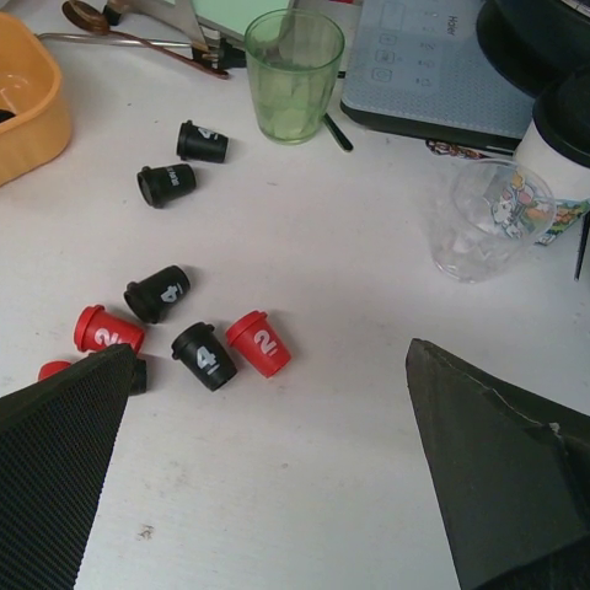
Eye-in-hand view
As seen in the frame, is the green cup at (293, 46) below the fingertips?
no
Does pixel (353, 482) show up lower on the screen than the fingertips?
yes
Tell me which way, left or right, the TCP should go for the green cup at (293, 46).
right
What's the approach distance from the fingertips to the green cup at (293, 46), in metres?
0.370
